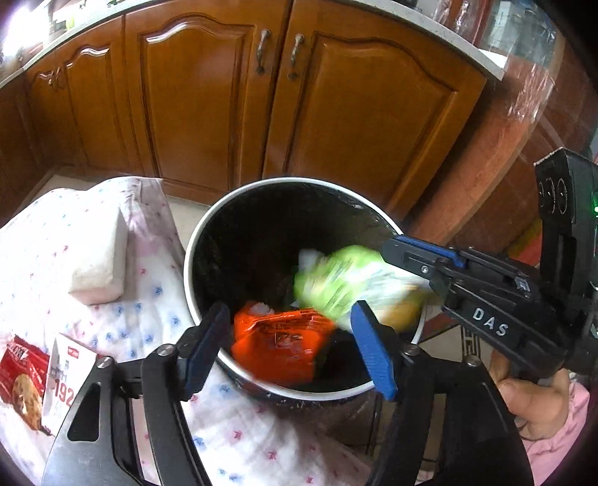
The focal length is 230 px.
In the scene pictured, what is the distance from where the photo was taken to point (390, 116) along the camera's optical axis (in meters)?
0.41

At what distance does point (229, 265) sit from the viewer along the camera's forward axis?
0.21 meters

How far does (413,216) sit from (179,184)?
0.80m

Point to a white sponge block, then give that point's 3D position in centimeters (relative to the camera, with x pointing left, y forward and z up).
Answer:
(99,267), at (13.4, 12.4, -1.6)

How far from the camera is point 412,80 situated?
0.33m

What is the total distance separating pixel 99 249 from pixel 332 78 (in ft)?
1.60

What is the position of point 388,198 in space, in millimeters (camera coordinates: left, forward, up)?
(-280, 592, 132)

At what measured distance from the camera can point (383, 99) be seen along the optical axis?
387mm

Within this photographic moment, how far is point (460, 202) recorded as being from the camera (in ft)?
1.49

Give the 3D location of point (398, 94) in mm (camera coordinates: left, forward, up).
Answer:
(-233, 366, 318)

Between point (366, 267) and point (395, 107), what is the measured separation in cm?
42.5

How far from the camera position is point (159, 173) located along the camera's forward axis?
0.68m

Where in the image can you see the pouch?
[336, 280]

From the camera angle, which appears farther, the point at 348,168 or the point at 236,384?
the point at 348,168

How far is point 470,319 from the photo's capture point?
0.07 meters

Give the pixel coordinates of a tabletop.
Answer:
[37,262]

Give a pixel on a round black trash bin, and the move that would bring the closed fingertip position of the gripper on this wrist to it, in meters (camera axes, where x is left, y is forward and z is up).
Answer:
(194, 239), offset (0.067, 0.028, 0.039)

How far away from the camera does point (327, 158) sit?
542 mm

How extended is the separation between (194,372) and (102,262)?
120mm

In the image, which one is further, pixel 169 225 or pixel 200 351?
pixel 169 225

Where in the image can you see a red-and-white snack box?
(30,381)

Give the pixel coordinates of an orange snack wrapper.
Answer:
(282, 342)

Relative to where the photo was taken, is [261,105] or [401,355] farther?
[261,105]
